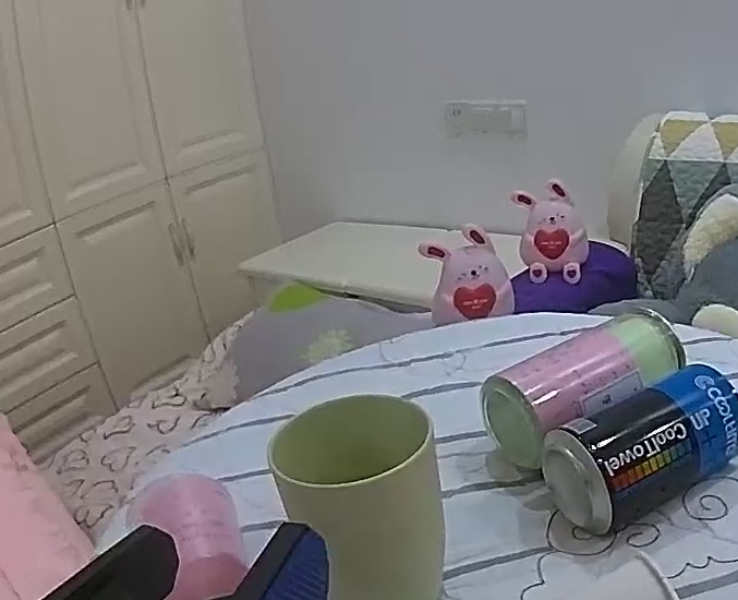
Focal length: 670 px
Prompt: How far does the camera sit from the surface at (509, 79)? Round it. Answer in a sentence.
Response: The range from the camera to the surface at (509, 79) is 1.5 metres.

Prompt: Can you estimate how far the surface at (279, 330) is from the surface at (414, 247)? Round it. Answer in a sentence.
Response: The 3D distance between the surface at (414, 247) and the surface at (279, 330) comes to 0.4 metres.

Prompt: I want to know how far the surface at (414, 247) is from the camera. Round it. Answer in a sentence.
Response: The surface at (414, 247) is at a depth of 1.7 metres.

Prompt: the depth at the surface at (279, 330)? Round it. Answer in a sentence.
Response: The distance between the lens and the surface at (279, 330) is 1.5 metres.

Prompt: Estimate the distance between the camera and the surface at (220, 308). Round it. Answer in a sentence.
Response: The surface at (220, 308) is at a depth of 2.2 metres.

